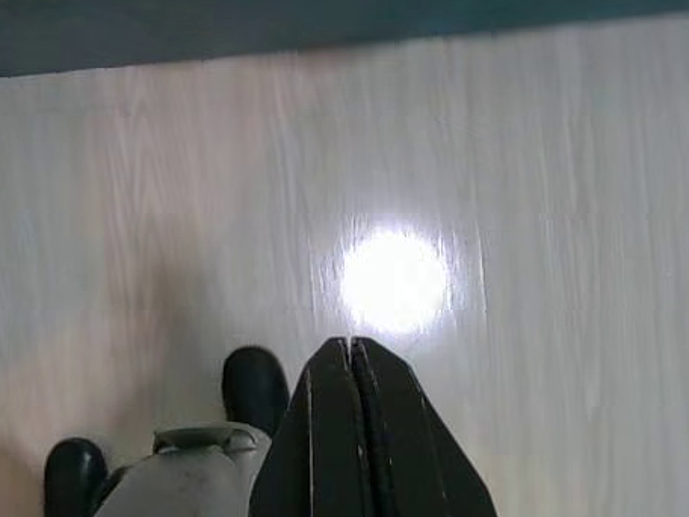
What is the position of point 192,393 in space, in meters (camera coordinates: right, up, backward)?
(-0.161, -0.144, -0.638)

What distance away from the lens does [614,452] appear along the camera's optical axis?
677mm

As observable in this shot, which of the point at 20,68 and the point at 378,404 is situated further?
the point at 20,68

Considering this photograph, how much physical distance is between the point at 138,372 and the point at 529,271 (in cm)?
43.4

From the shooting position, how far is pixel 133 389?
634 mm

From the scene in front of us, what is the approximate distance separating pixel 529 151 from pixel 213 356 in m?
0.406

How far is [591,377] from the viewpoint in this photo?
2.227 feet

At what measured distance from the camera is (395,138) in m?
0.673

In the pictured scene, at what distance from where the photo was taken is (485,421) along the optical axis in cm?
66.4

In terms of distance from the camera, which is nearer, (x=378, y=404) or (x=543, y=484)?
(x=378, y=404)

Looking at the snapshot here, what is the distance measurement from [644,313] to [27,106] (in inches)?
27.79

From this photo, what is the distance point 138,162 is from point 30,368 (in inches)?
9.78

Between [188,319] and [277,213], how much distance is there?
0.485ft

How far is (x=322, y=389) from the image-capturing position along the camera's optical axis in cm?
8.9

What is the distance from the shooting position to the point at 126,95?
65.6cm

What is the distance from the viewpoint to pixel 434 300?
66.6cm

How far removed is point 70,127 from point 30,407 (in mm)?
303

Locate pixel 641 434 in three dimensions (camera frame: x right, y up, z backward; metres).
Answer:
(0.320, -0.191, -0.681)

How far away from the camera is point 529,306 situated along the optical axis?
676 mm

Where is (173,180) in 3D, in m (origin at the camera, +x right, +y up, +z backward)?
(-0.184, 0.084, -0.652)

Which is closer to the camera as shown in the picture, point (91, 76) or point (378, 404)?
point (378, 404)
